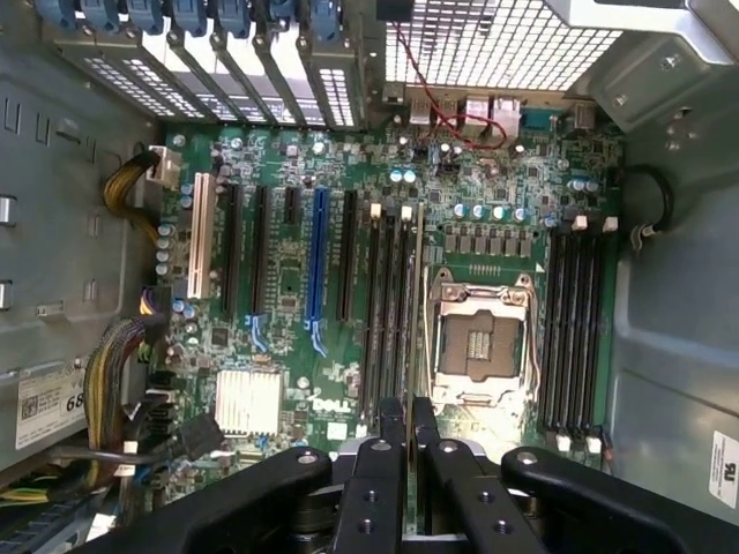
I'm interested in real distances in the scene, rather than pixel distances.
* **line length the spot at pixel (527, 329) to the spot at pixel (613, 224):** 8.9 cm
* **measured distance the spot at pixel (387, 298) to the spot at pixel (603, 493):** 23.2 cm
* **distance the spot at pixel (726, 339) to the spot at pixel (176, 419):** 33.5 cm
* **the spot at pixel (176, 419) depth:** 32.4 cm
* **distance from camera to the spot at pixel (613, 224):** 29.5 cm
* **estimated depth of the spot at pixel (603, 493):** 8.8 cm
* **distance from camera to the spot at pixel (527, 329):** 31.2 cm
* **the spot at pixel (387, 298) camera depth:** 31.5 cm
